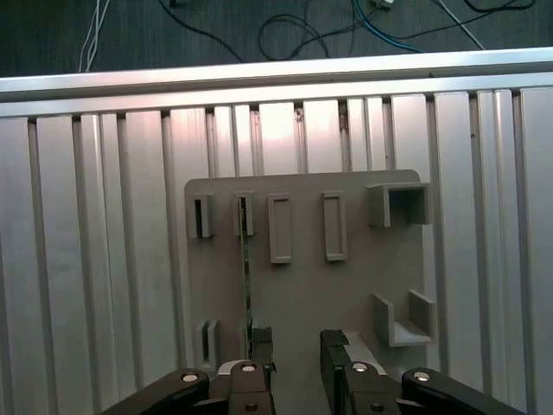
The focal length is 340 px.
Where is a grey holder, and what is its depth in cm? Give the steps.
Position in the image: (416, 330)
Edge pixels: (373, 321), (435, 315)
Apparent size = √((435 - 373)² + (321 - 315)²) = 62 px
Physical size ≈ 4.9 cm
Depth = focal length · physical size / apparent size = 340 · 4.9 / 62 = 26.9 cm
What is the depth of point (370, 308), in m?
0.300
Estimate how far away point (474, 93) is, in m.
0.310
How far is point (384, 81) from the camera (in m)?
0.306
